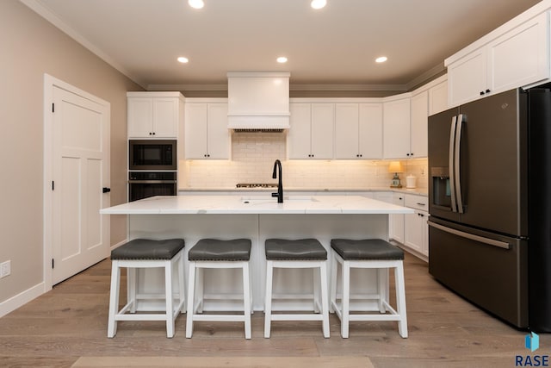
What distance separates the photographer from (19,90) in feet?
7.91

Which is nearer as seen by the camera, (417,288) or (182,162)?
(417,288)

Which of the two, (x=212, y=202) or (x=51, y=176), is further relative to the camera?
(x=51, y=176)

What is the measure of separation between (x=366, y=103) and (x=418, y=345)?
3.65 meters

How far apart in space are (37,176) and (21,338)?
1.39 meters

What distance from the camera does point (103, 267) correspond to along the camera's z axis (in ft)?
11.2

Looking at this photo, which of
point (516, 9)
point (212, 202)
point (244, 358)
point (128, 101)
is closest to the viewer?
point (244, 358)

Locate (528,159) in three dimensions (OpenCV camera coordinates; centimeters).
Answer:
(173, -16, 195)

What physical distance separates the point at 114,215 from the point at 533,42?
15.7ft

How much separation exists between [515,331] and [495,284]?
0.31m

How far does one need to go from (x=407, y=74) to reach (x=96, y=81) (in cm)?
438

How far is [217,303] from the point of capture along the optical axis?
224cm

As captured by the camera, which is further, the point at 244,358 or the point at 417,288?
the point at 417,288

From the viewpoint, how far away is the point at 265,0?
2.54 m

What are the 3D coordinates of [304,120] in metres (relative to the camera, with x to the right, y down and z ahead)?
(0.47, -1.03, 4.60)

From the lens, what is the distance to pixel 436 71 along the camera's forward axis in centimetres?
412

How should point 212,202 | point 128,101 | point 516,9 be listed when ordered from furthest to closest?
1. point 128,101
2. point 516,9
3. point 212,202

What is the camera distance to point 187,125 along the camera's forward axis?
4.58 metres

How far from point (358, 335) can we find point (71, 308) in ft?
7.56

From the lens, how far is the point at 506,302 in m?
2.04

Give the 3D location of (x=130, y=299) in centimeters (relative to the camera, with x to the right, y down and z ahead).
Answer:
(-113, 90, 222)

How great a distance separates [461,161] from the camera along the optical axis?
241 cm

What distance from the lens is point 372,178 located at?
5000mm
